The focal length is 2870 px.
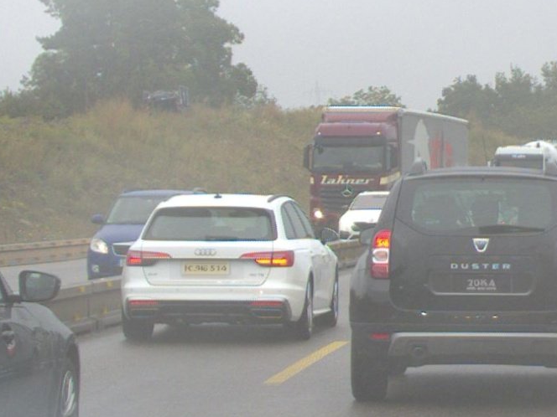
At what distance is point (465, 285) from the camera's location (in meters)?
18.5

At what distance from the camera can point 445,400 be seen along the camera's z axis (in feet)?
61.3

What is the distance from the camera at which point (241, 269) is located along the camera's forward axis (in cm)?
2655

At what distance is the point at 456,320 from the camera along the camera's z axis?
18.7 m

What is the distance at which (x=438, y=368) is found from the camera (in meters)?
19.0
